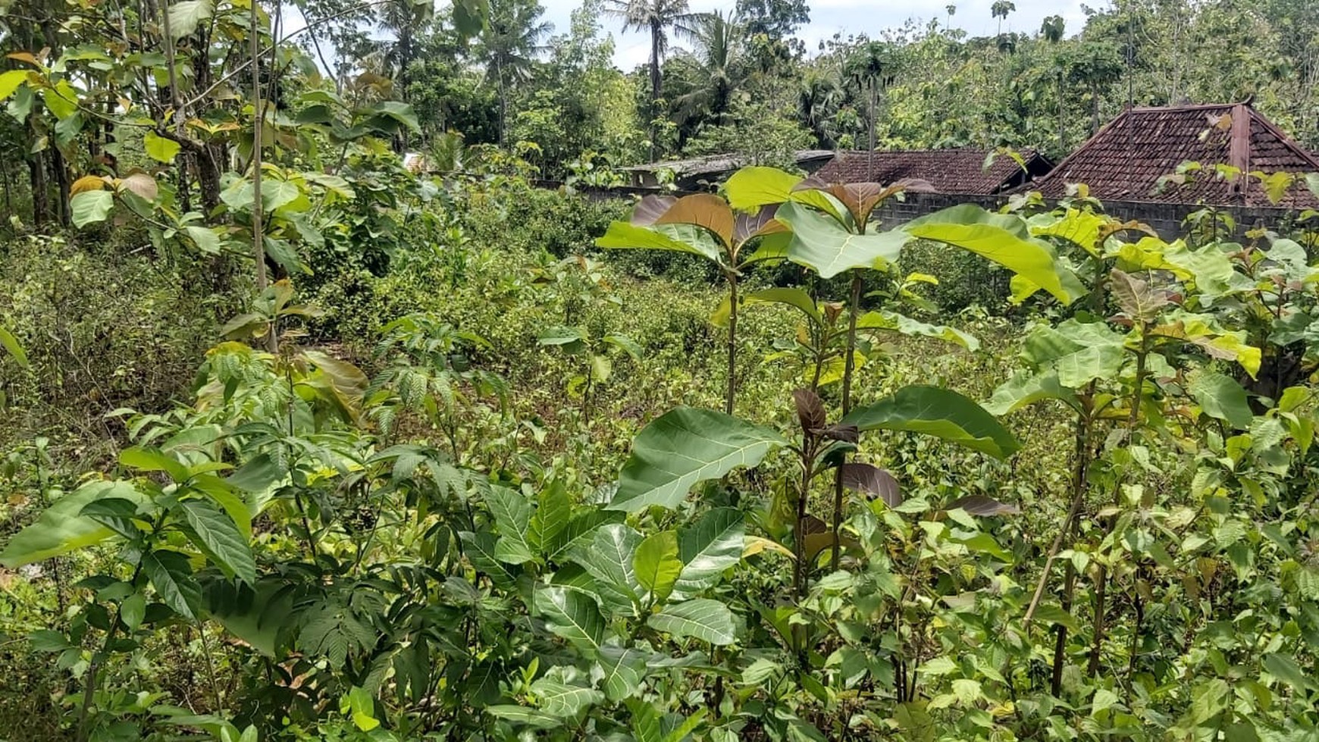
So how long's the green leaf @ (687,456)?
I'd put the green leaf @ (687,456) at 0.40 m.

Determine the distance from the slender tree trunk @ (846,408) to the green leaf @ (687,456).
The distance is about 0.55 m.

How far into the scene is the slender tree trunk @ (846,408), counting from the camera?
I'd say 2.75 m.

